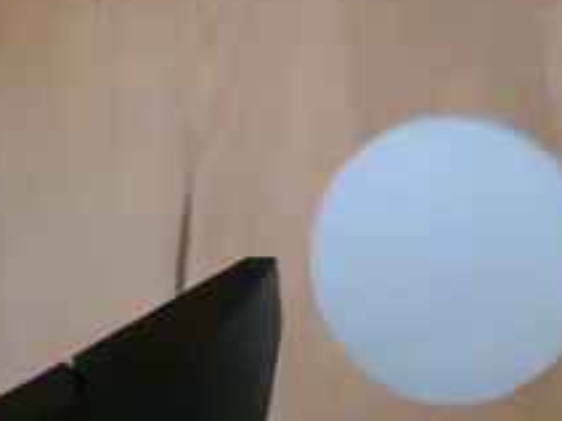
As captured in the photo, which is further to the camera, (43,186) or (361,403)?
(43,186)

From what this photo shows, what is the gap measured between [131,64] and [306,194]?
0.06m

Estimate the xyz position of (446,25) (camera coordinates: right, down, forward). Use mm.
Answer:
(41, -46, 207)

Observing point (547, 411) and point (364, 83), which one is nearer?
point (547, 411)

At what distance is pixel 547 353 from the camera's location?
123 mm

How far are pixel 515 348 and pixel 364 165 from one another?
3.6cm

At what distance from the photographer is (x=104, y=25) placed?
0.23m

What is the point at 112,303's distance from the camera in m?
0.21

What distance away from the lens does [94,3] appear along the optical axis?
228mm

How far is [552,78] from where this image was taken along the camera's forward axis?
0.20m

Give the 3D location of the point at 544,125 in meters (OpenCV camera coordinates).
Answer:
(0.062, -0.020, 0.196)

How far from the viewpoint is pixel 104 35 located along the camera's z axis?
225 mm

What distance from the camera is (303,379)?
0.19 meters

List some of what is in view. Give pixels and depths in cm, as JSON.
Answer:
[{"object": "cap", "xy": [454, 255], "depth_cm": 12.7}]

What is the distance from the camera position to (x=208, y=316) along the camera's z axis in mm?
89

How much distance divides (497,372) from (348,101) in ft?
0.32

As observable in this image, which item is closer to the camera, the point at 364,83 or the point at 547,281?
the point at 547,281

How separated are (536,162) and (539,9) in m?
0.09
